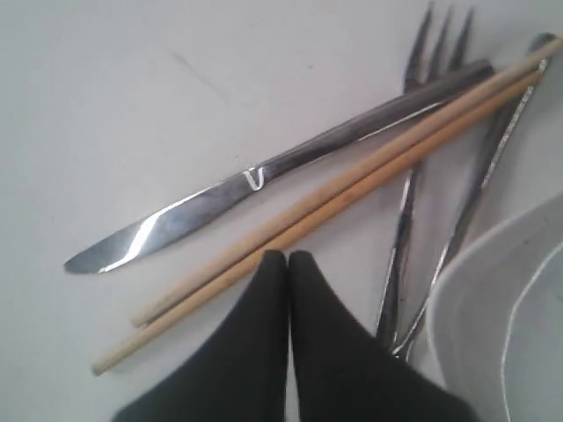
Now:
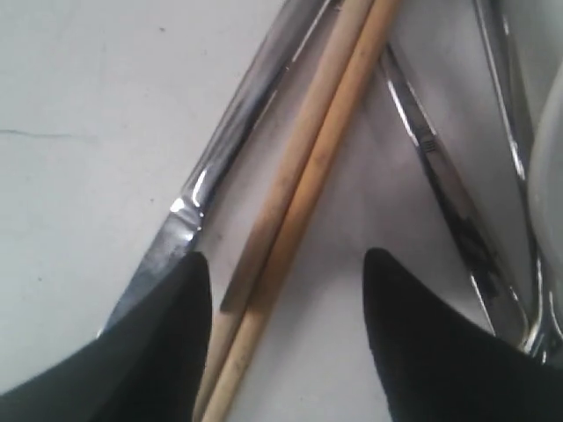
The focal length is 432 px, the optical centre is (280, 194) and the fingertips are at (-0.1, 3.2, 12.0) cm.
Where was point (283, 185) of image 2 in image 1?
[319, 197]
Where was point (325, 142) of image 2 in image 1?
[355, 191]
